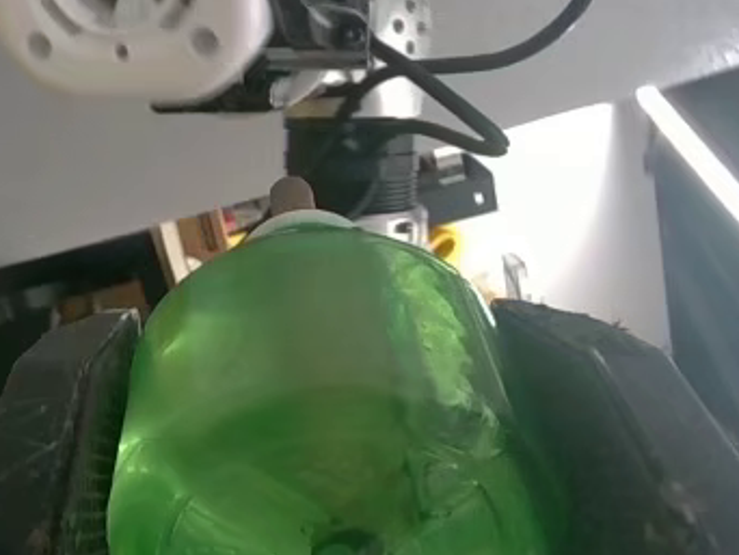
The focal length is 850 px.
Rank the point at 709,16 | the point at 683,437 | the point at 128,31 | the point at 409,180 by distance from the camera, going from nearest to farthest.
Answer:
the point at 683,437
the point at 128,31
the point at 409,180
the point at 709,16

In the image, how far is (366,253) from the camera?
97 mm

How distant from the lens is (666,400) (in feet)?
0.245

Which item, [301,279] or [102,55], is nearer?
[301,279]

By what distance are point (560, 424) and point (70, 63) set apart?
0.124 meters

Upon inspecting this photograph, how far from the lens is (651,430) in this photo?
0.071 metres

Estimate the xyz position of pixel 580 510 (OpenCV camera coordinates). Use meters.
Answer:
(0.019, 0.021, 0.080)

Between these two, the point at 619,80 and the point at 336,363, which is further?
the point at 619,80

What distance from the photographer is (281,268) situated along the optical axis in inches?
3.71

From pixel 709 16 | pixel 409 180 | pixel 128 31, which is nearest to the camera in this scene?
pixel 128 31

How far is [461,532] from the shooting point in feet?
0.275

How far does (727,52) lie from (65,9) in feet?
2.829

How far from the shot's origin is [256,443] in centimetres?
7.9

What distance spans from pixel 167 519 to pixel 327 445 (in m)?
0.018

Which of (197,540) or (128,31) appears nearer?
(197,540)

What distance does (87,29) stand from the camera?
0.159 metres

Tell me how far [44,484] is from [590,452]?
0.152ft

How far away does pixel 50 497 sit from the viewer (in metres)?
0.063

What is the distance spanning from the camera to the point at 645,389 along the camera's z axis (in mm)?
76

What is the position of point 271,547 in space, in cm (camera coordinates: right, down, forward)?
(-1.0, 2.7, 8.5)

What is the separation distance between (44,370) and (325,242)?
0.114 feet

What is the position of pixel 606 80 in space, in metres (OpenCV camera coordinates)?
(0.230, -0.195, 0.880)

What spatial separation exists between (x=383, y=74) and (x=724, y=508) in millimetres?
263
